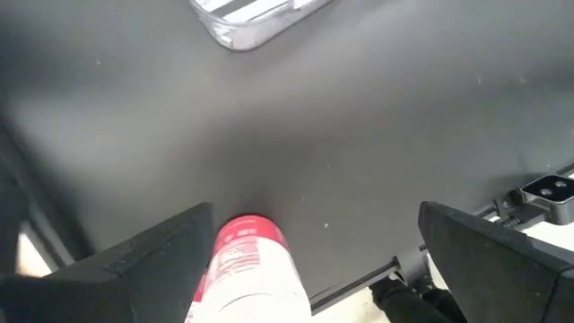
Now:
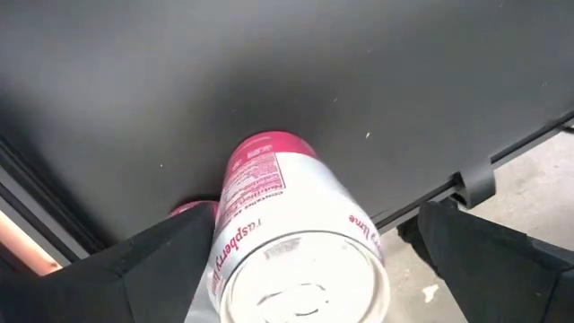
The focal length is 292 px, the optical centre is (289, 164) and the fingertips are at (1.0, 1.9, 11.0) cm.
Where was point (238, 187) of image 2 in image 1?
[230, 256]
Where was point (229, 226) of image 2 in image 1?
[222, 282]
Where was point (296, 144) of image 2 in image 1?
[272, 231]
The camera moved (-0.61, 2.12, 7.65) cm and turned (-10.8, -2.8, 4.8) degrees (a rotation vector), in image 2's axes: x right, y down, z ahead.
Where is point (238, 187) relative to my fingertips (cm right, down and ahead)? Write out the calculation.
Match in image 1: (230, 256)
Lens distortion: small, but there's too little parallax to triangulate reliably
Depth ≈ 11.9 cm
Right of the camera = (x − centre x) × depth / focal length = (238 − 289) × 11.9 / 292 = -2.1 cm
Down from the camera = (y − centre y) × depth / focal length = (187 − 164) × 11.9 / 292 = 0.9 cm
From the fingertips = (right, down, depth) − fingertips = (-2.1, 0.9, 11.9) − (1.0, 1.9, 11.0) = (-3.1, -1.0, 0.9) cm
Between the fingers? maybe
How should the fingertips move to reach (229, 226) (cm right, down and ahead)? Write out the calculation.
Match in image 1: (222, 282)
Lens distortion: too large to triangulate
Depth ≈ 9.7 cm
Right of the camera = (x − centre x) × depth / focal length = (229 − 289) × 9.7 / 292 = -2.0 cm
Down from the camera = (y − centre y) × depth / focal length = (226 − 164) × 9.7 / 292 = 2.1 cm
From the fingertips = (right, down, depth) − fingertips = (-2.0, 2.1, 9.7) − (1.0, 1.9, 11.0) = (-3.0, 0.2, -1.3) cm
Between the fingers? maybe
